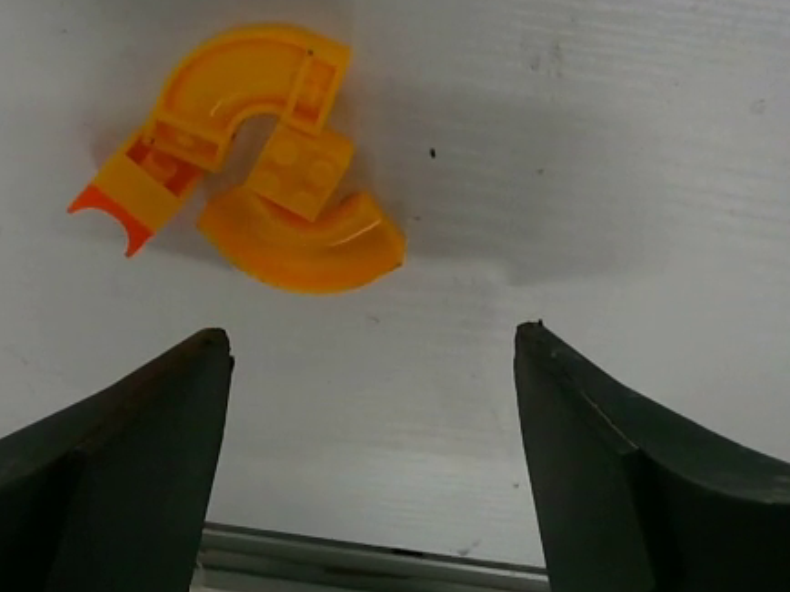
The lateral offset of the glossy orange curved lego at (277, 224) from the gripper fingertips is 0.8 in to the left.
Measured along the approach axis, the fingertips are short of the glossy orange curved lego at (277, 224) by 0.7 in.
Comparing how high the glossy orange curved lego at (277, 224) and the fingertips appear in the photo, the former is higher.
